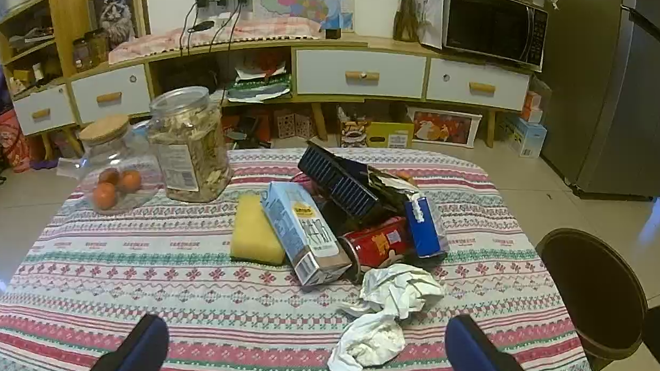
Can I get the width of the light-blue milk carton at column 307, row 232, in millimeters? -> about 51 mm
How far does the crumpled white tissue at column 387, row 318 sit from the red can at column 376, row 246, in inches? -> about 3.2 in
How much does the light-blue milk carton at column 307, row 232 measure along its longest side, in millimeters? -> about 117 mm
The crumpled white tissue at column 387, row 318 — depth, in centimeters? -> about 25.9 cm
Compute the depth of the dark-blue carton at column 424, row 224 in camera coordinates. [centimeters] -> about 30.0 cm
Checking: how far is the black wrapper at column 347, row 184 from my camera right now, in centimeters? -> about 32.2 cm
